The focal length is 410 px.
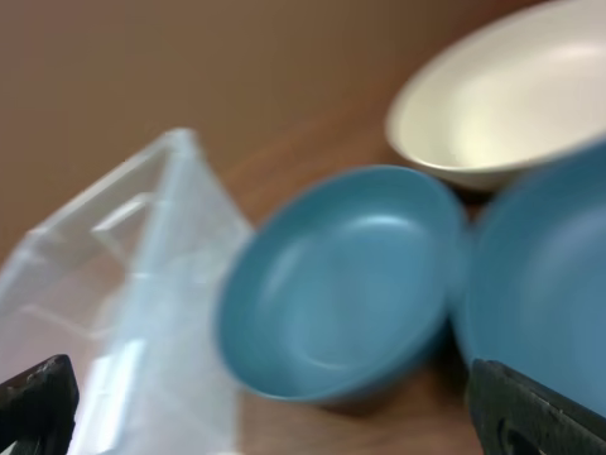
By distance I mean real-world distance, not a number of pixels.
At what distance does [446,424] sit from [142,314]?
0.188 m

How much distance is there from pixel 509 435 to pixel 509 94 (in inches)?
14.87

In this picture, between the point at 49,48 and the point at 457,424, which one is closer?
the point at 457,424

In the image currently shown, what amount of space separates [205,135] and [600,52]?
1.577 feet

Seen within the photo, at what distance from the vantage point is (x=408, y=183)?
0.326 meters

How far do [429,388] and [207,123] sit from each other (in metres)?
0.491

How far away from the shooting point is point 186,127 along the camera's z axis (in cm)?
60.9

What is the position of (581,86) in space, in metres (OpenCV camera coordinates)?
(0.229, -0.116, 0.346)

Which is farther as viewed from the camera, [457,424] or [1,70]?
[1,70]

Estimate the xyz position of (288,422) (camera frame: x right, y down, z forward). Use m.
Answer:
(-0.010, 0.137, 0.286)

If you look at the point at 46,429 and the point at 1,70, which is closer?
the point at 46,429

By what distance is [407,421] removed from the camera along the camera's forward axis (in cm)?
24.4

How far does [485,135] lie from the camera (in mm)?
370

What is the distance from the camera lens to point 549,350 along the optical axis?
0.742 feet

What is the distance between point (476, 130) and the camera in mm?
382

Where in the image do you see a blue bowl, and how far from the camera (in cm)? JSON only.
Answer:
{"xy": [590, 291], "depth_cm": 23.7}

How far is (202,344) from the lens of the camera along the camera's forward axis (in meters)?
0.310

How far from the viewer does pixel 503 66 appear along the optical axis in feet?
1.294
